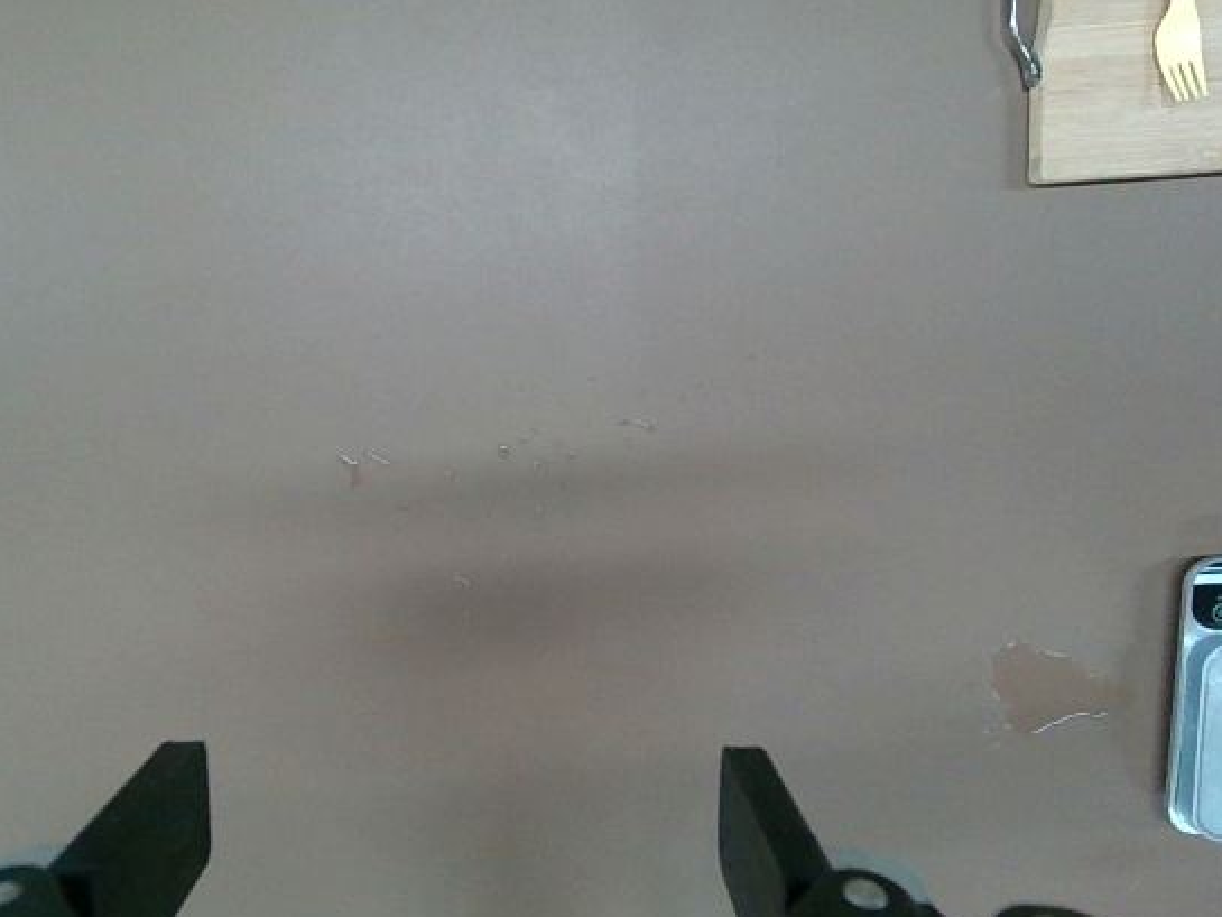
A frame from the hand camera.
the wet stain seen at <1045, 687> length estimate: 8.6 cm
